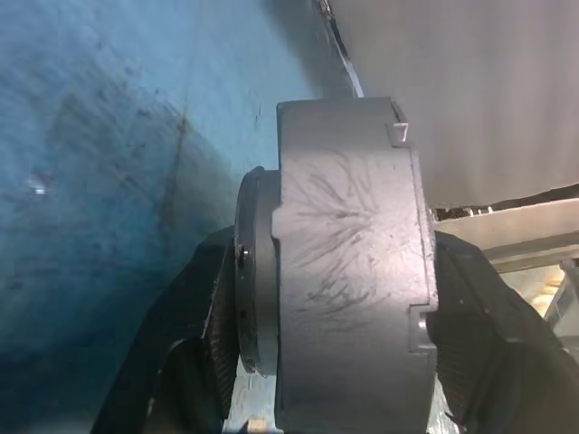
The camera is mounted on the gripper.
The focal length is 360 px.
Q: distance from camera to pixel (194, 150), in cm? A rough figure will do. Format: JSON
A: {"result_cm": 14}
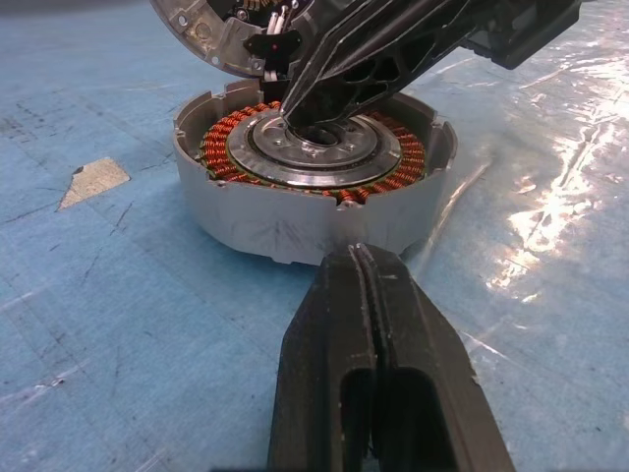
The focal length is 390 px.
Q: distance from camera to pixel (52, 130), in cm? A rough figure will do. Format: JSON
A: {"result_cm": 19}
